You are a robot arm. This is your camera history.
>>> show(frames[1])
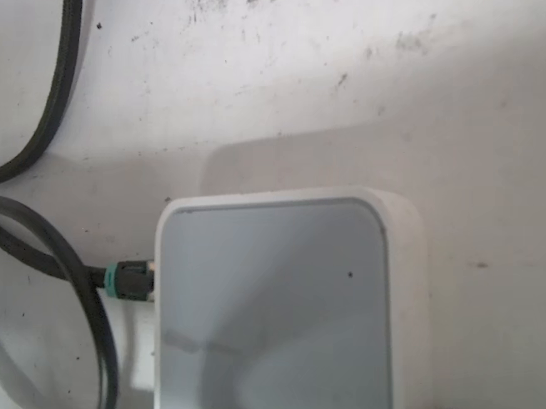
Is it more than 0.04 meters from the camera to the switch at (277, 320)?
Yes.
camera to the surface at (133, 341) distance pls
About 0.157 meters.
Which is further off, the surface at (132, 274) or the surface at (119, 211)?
The surface at (119, 211).
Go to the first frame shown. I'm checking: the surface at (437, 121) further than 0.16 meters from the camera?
No.
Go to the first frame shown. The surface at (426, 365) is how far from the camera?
About 0.093 meters.
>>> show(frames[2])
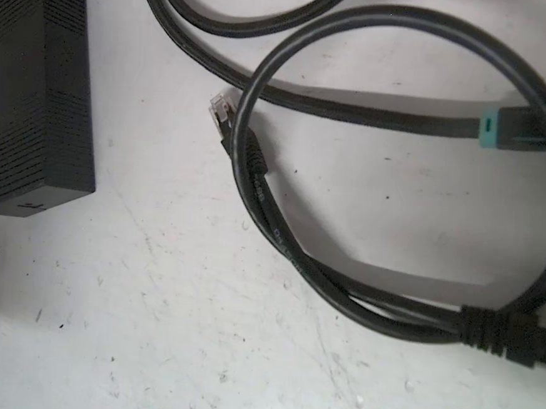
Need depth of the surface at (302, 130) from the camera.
About 0.177 meters.
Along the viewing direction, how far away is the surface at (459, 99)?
About 0.143 meters.
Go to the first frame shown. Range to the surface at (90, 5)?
About 0.178 meters.
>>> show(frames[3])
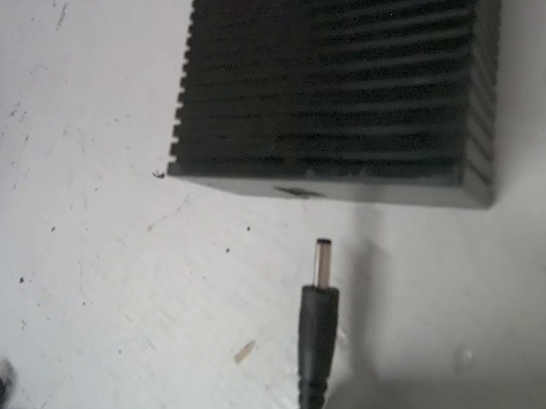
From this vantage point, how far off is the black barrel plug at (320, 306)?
About 0.089 meters.
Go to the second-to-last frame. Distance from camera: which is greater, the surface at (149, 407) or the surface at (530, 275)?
The surface at (149, 407).
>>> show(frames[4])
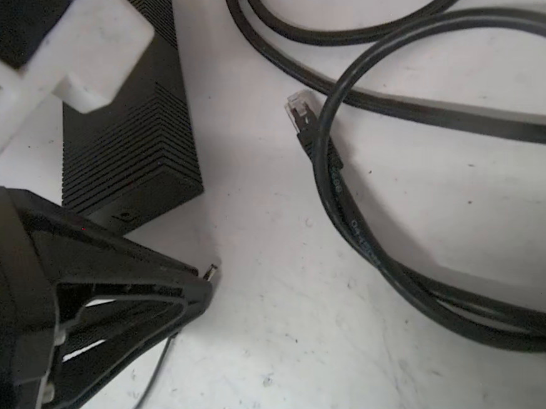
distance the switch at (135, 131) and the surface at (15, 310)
About 0.116 meters.
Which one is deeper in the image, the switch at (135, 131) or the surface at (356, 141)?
The switch at (135, 131).
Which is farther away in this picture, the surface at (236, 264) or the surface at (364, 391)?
The surface at (236, 264).
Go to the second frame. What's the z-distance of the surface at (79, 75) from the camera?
About 0.251 meters.
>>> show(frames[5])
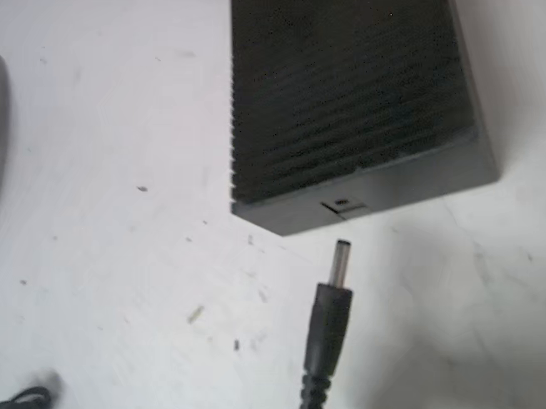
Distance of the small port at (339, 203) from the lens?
About 0.113 meters.
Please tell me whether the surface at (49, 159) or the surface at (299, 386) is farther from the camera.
The surface at (49, 159).
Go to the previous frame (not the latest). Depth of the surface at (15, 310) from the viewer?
About 0.112 meters.
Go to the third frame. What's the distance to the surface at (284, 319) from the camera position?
About 0.109 meters.
